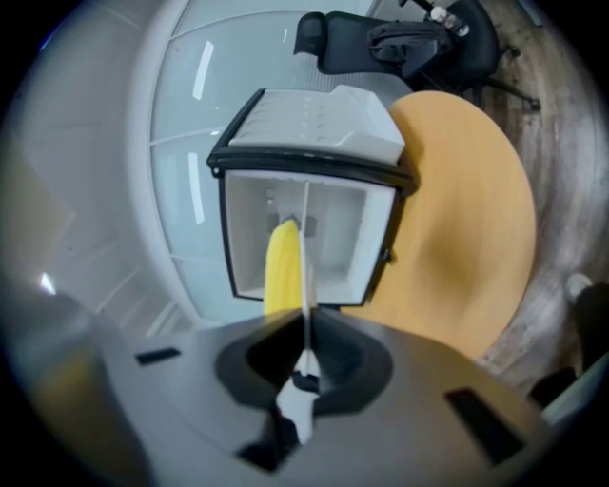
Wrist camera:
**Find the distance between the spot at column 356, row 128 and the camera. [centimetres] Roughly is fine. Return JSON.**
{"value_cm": 26}

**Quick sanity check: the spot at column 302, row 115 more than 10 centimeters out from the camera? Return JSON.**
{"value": true}

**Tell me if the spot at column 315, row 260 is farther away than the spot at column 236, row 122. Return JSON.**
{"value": true}

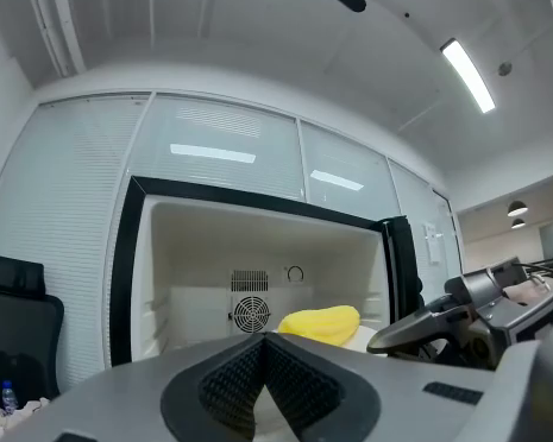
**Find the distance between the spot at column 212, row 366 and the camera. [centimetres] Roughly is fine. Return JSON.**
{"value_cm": 6}

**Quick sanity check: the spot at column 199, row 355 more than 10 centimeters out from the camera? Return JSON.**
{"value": false}

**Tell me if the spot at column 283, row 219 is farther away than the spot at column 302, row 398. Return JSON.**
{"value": true}

